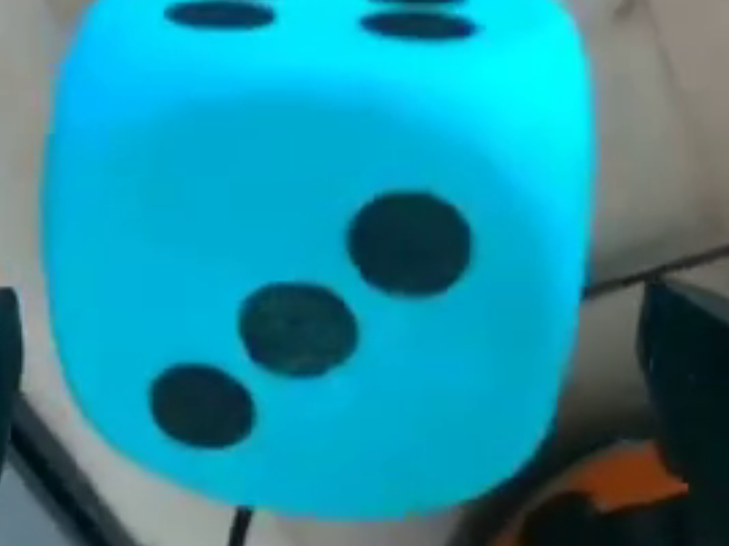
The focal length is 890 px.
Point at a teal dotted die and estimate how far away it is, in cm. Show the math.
Location: (315, 230)
Edge pixels: (45, 232), (585, 232)
Span in the image = 585 − 45 = 540 px
True span ≈ 7.7 cm
Depth = focal length × true span ÷ span in the image = 890 × 7.7 ÷ 540 = 12.7 cm
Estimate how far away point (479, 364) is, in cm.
12.9
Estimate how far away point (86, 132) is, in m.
0.126
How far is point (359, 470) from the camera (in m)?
0.141
